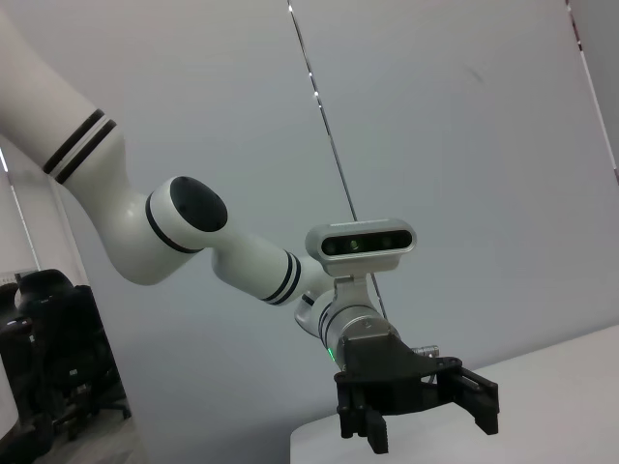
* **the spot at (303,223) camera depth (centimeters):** 90.9
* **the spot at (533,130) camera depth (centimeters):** 90.6
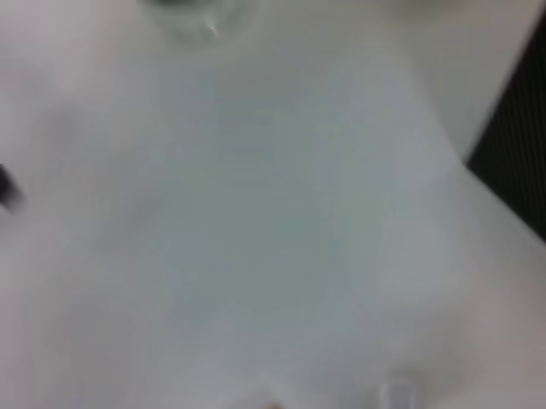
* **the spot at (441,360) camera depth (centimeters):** 20.7
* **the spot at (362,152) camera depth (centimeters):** 23.5
